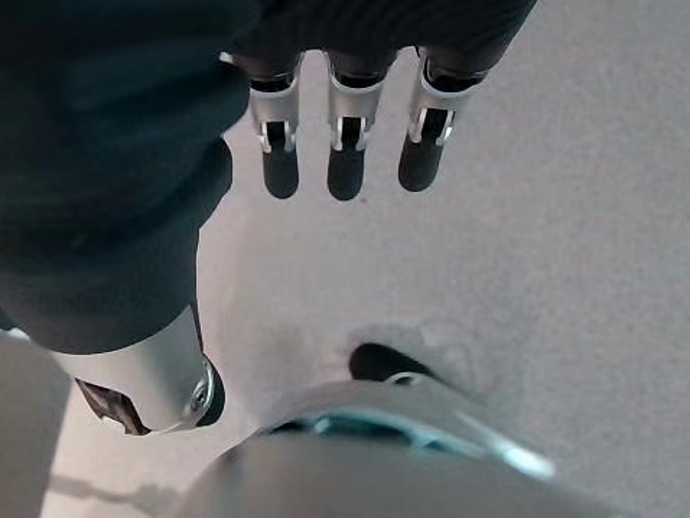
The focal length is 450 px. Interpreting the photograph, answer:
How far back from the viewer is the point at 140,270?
0.088 meters

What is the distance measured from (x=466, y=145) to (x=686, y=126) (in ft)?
0.925

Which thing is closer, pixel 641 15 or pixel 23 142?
pixel 23 142

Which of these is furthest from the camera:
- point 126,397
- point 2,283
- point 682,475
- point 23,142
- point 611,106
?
point 611,106

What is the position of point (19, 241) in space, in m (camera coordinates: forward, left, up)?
(0.073, 0.055, 0.003)

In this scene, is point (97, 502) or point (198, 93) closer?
point (198, 93)

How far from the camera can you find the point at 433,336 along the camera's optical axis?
2.029 feet

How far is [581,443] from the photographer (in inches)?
22.45

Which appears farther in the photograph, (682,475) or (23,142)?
(682,475)

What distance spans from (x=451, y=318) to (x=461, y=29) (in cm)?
55.8

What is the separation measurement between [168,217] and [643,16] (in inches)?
33.83

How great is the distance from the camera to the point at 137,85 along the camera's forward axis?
62 mm

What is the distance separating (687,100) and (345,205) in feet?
1.578

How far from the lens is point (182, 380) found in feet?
0.457

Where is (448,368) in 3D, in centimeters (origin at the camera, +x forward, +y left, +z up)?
(60.6, -13.4, -14.4)

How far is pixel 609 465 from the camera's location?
1.844 ft

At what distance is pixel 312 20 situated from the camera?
8.5 cm

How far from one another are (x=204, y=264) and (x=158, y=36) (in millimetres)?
644

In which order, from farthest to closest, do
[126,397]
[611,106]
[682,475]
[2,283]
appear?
[611,106]
[682,475]
[126,397]
[2,283]

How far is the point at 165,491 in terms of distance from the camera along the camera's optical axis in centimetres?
58.8

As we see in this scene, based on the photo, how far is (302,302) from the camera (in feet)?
2.109

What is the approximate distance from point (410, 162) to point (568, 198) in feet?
1.774

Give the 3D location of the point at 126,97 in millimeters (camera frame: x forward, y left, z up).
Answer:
(61, 30, 22)
